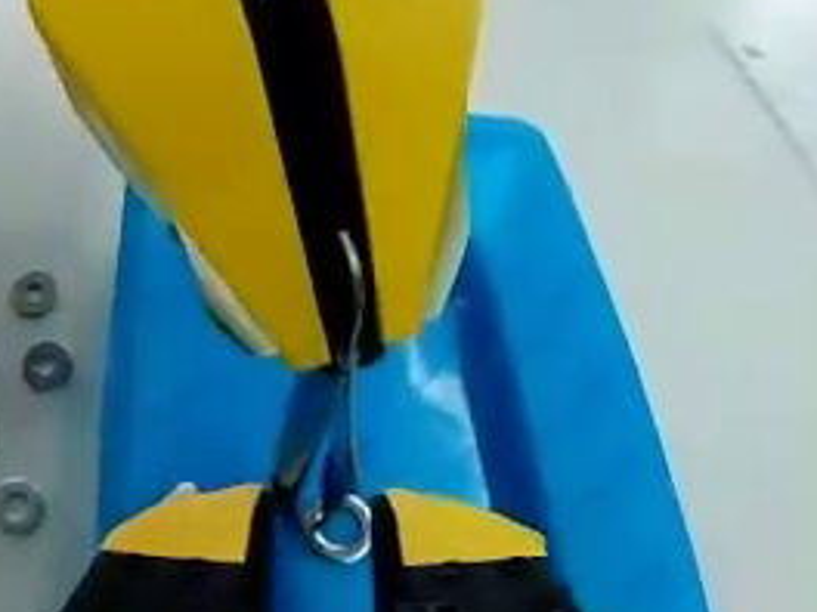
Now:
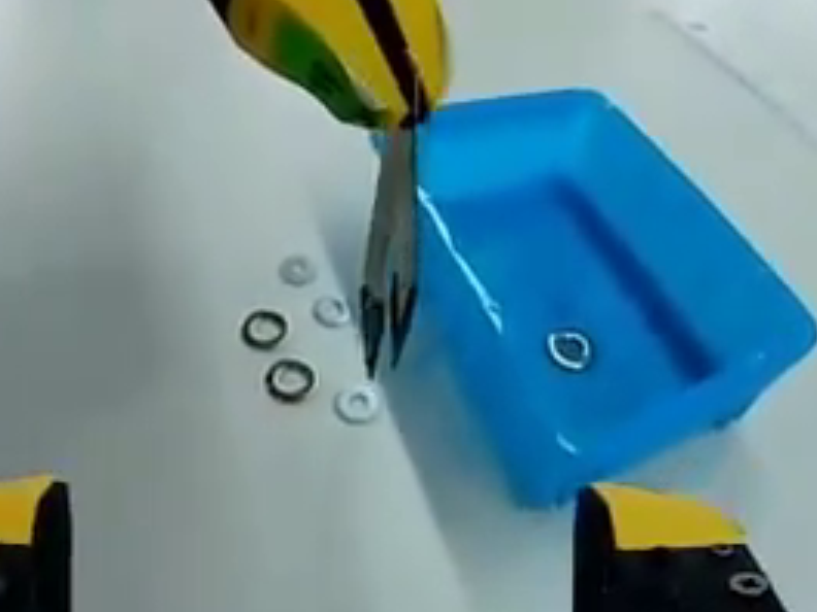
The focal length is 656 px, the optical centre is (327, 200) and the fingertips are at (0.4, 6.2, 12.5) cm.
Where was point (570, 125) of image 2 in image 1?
[491, 170]
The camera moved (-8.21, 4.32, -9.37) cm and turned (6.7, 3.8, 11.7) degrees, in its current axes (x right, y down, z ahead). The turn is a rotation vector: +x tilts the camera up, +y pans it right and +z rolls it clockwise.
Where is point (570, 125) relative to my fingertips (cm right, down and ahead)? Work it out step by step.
In image 1: (491, 170)
Lens distortion: too large to triangulate
Depth by eye: about 30.5 cm
Right of the camera: about 12.0 cm
Down from the camera: about -3.7 cm
From the fingertips = (right, down, depth) - fingertips = (12.0, -3.7, 30.5) - (0.4, 6.2, 12.5) = (11.6, -9.9, 18.0) cm
Would the fingertips close on that exact spot? no
